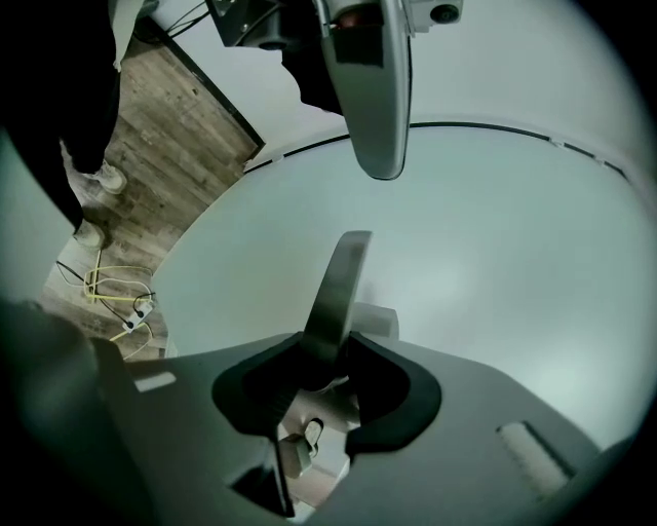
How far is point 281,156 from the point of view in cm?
73.7

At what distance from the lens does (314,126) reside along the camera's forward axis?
0.71 metres

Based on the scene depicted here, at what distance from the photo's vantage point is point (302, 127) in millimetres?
783

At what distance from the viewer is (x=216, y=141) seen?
69.8cm

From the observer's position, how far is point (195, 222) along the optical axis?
72.6 cm

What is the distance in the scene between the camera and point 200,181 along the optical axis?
27.17 inches

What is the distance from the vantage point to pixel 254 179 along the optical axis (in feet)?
2.47

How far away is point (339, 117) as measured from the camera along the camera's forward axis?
0.61 m

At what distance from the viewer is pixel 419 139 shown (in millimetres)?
403

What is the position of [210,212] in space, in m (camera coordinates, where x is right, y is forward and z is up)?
(-0.664, 0.723, 0.269)
